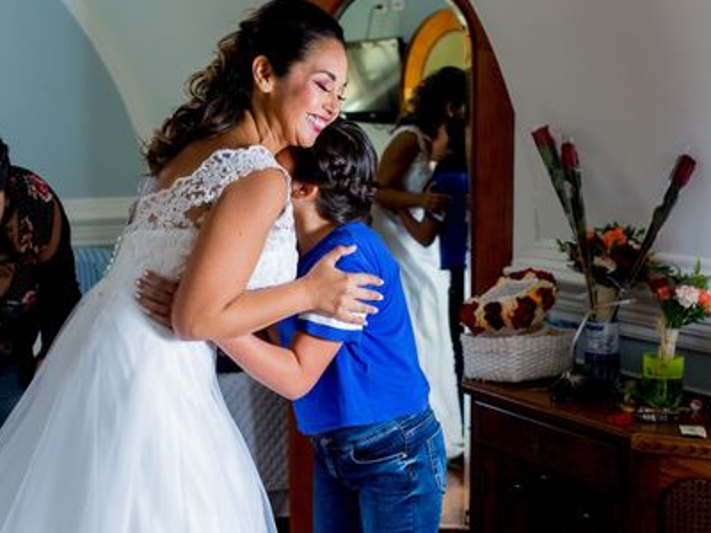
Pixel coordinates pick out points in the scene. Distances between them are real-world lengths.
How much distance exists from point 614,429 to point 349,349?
678 millimetres

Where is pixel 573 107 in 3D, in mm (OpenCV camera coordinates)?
(525, -385, 2898)

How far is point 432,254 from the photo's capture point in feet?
11.2

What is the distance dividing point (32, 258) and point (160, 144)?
0.54 metres

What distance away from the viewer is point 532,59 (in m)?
2.94

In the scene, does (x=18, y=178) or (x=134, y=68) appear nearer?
(x=18, y=178)

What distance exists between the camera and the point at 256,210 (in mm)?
1681

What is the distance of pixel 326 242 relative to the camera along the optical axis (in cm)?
209

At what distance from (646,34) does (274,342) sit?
41.8 inches

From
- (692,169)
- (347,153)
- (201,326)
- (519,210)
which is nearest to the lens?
(201,326)

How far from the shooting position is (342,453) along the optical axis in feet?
6.86

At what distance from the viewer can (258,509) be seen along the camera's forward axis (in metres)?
1.87

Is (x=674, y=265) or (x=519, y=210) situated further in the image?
(x=519, y=210)

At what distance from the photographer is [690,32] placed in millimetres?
2480

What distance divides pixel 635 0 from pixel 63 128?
3096 mm

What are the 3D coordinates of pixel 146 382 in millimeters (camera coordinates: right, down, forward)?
(-312, 174, 1753)

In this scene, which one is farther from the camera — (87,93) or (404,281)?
(87,93)

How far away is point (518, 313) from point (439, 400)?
83 centimetres

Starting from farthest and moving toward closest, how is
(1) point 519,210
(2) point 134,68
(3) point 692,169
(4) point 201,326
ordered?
(2) point 134,68, (1) point 519,210, (3) point 692,169, (4) point 201,326

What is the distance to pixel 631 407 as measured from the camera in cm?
254

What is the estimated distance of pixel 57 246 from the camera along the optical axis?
7.71 feet

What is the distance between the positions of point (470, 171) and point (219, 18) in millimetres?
1278

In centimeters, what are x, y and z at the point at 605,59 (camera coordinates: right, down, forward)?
(56, -47, 272)
